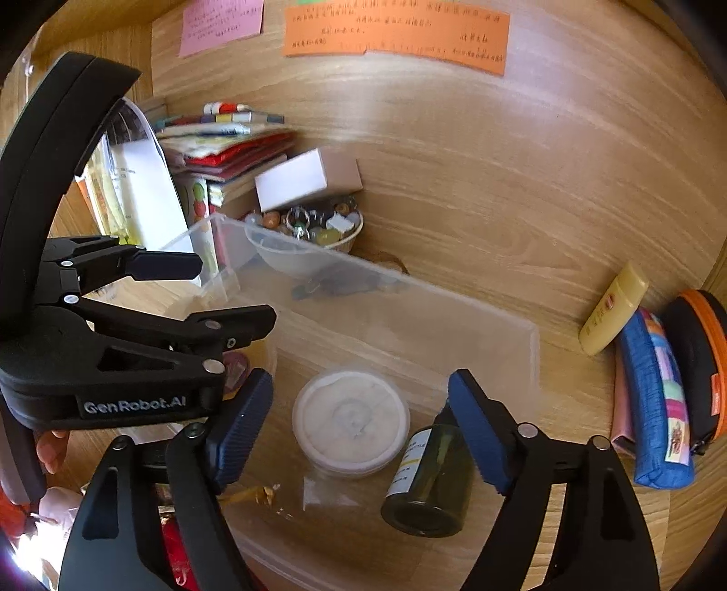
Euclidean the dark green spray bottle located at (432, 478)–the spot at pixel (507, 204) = 0.228 meters
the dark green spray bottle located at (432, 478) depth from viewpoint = 0.108 meters
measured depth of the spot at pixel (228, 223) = 0.204 meters
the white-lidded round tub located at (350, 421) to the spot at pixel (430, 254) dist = 0.198 meters
